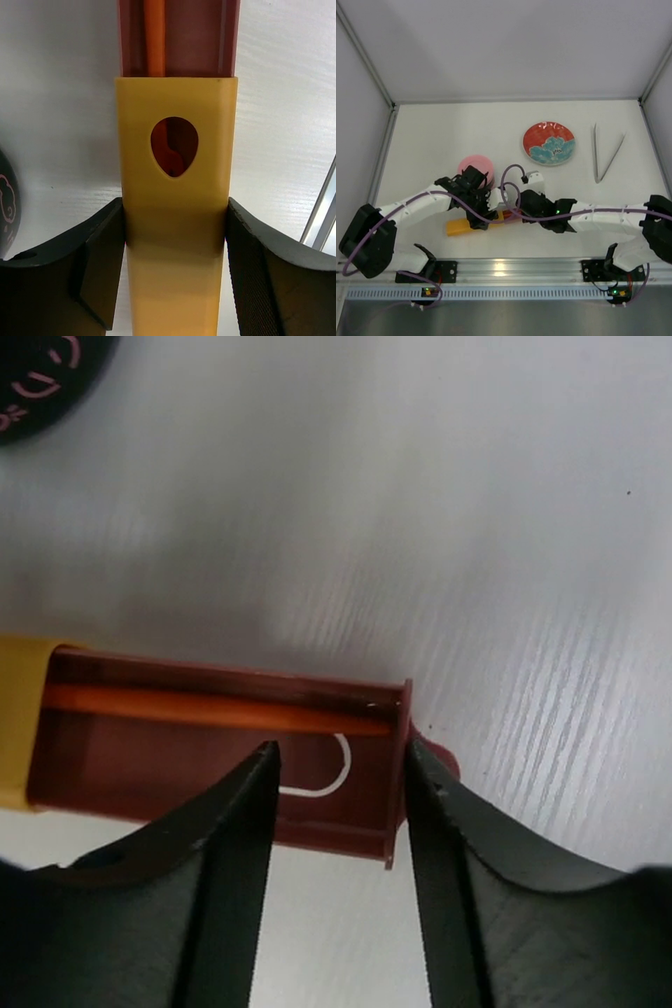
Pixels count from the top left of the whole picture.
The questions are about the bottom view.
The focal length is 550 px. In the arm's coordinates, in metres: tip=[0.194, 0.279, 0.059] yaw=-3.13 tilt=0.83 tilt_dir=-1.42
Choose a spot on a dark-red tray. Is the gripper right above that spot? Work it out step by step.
Dark-red tray: at (186, 770)
Where the gripper would land: (342, 747)
Gap right in the picture ≈ -0.045 m
Gap up in the picture ≈ -0.008 m
Picture right, in the arm's axes = (cos(yaw), sin(yaw)) = (cos(-3.13), sin(-3.13)) = (-1.000, -0.012)
Picture up, in the arm's axes = (-sin(yaw), cos(yaw)) = (0.012, -1.000)
Move = gap right · picture right + gap up · picture up = -0.045 · (-1.000, -0.012) + (-0.008) · (0.012, -1.000) = (0.045, 0.009) m
Target = tip + move = (0.194, 0.279) + (0.045, 0.009) = (0.239, 0.288) m
Length of the move = √(0.045² + 0.009²) = 0.046 m
Lined up (within 0.02 m)? 0.046 ≥ 0.02, so no
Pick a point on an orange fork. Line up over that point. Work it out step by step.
Orange fork: at (186, 703)
Where the gripper would land: (342, 747)
Gap right in the picture ≈ -0.044 m
Gap up in the picture ≈ 0.013 m
Picture right, in the arm's axes = (cos(yaw), sin(yaw)) = (cos(-3.13), sin(-3.13)) = (-1.000, -0.012)
Picture up, in the arm's axes = (-sin(yaw), cos(yaw)) = (0.012, -1.000)
Move = gap right · picture right + gap up · picture up = -0.044 · (-1.000, -0.012) + 0.013 · (0.012, -1.000) = (0.044, -0.012) m
Target = tip + move = (0.194, 0.279) + (0.044, -0.012) = (0.238, 0.267) m
Length of the move = √(0.044² + (-0.012)²) = 0.046 m
Lined up to begin with (within 0.02 m)? 0.046 ≥ 0.02, so no
